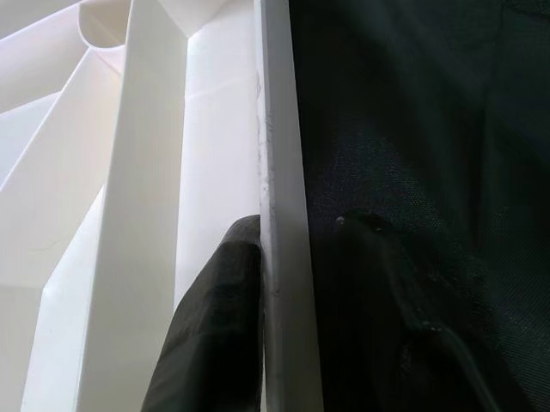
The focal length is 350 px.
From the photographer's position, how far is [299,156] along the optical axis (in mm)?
121

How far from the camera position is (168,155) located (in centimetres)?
16.0

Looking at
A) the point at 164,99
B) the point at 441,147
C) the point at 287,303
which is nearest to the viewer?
the point at 287,303

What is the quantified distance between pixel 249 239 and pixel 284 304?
16 mm

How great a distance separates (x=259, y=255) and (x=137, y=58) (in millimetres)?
121

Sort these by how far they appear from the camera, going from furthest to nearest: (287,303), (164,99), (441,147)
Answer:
1. (164,99)
2. (441,147)
3. (287,303)

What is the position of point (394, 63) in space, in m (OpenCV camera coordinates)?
(0.044, -0.053, 0.132)

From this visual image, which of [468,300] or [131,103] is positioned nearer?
[468,300]

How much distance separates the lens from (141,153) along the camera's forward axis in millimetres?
143

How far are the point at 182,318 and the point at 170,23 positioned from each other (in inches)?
6.46

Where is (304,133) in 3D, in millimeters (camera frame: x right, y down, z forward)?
(10, -28, 137)

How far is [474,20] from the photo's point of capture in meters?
0.126

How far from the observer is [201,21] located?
18.5 centimetres

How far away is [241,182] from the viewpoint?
0.479 ft

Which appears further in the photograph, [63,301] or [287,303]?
[63,301]

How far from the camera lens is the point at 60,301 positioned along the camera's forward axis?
171mm

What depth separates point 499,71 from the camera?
11.6 centimetres

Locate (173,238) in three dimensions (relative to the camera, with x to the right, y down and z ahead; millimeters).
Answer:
(-44, 14, 149)

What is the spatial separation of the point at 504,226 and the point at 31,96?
0.251 meters

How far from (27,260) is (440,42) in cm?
20.6

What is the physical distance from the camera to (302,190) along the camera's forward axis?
116 mm

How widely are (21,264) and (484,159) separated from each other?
0.664ft

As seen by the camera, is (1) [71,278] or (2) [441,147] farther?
(1) [71,278]
